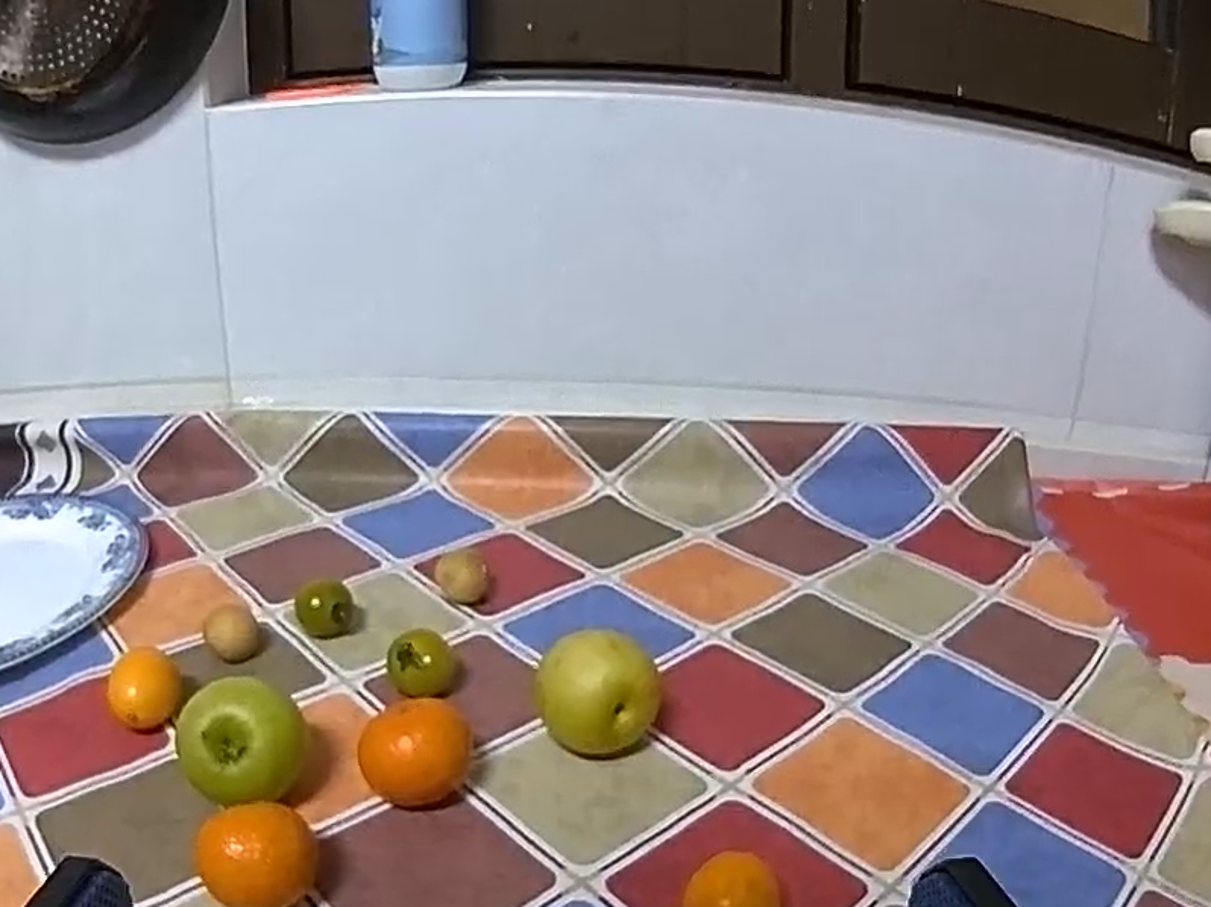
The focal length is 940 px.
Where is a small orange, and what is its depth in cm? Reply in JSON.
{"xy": [144, 687], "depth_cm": 36.3}
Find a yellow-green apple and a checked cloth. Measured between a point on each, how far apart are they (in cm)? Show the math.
Yellow-green apple: at (595, 690), depth: about 34.3 cm
Checked cloth: at (812, 801), depth: about 33.9 cm
Offset in the image plane: about 9.4 cm
Depth offset = 34.3 - 33.9 = 0.4 cm
Distance = sqrt(offset in the image plane^2 + depth offset^2) = sqrt(9.4^2 + 0.4^2) = 9.4 cm
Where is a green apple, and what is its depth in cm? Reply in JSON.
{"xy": [239, 740], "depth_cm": 31.8}
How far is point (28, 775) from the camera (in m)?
0.343
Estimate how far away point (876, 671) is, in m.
0.411
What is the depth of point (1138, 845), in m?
0.302
